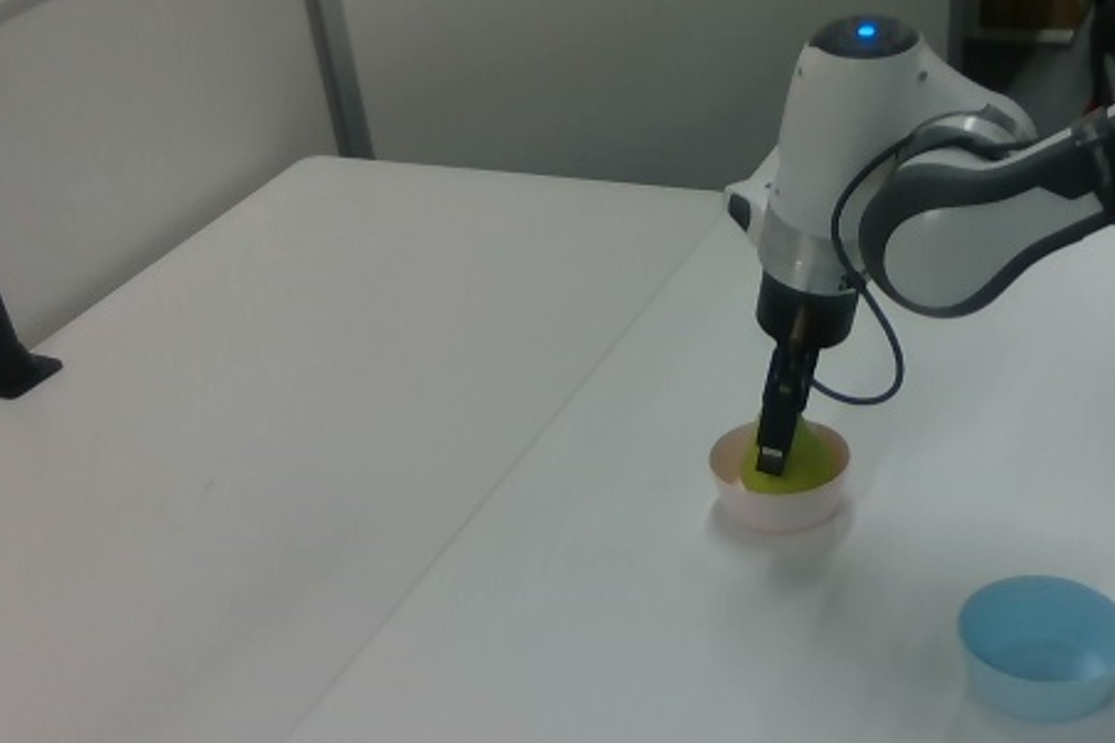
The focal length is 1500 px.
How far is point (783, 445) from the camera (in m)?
1.13
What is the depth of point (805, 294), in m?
1.10
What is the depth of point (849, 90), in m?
0.96
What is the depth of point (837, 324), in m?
1.10
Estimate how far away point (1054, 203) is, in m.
0.90
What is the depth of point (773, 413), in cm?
111.5
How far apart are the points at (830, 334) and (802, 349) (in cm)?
2.3
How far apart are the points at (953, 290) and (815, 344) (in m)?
0.19
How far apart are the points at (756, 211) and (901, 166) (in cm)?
15.1
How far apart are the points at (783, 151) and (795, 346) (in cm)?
15.0
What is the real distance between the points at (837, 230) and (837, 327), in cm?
9.1
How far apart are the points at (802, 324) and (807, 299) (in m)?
0.02
